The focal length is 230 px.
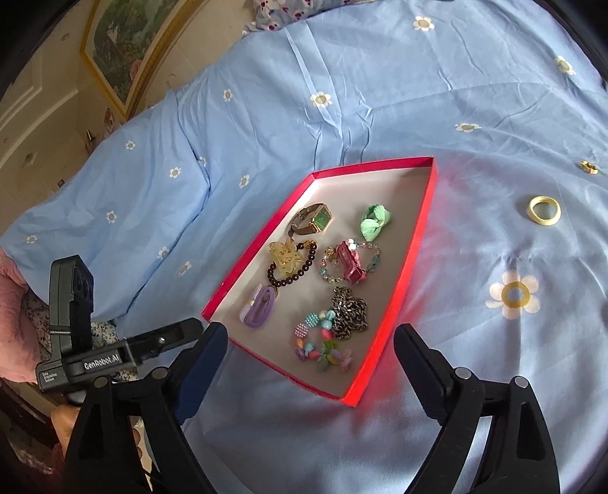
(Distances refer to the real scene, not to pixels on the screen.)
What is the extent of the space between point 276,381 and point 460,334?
0.151 m

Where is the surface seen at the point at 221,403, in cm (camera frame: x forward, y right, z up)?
(18.5, -8.5, -13.9)

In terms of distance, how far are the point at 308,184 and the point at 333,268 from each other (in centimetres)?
19.2

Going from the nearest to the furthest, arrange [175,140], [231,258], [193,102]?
1. [231,258]
2. [193,102]
3. [175,140]

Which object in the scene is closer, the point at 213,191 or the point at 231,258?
the point at 231,258

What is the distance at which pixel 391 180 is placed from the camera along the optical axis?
29.7 centimetres

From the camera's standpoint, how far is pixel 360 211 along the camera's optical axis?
28.6 centimetres

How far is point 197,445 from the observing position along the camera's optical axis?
0.153m

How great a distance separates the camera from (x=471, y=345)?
11.8 centimetres

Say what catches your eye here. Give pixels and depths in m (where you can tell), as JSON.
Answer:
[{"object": "metal chain", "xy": [347, 311]}, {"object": "green scrunchie", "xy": [373, 220], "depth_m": 0.238}, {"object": "yellow ring", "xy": [545, 210]}, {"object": "pastel bead bracelet", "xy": [319, 341]}, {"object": "watch", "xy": [314, 220], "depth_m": 0.288}, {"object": "red box", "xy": [413, 244], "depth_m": 0.179}]

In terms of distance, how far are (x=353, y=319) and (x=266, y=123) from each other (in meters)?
0.574

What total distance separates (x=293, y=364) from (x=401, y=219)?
18.3cm

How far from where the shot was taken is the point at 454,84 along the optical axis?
28.7 cm

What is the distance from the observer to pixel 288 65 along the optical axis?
1.403 feet

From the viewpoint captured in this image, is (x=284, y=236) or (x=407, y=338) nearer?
(x=407, y=338)

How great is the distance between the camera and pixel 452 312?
0.467ft

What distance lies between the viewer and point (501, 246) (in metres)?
0.150

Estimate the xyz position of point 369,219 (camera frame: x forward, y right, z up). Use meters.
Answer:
(0.234, 0.062, 0.042)
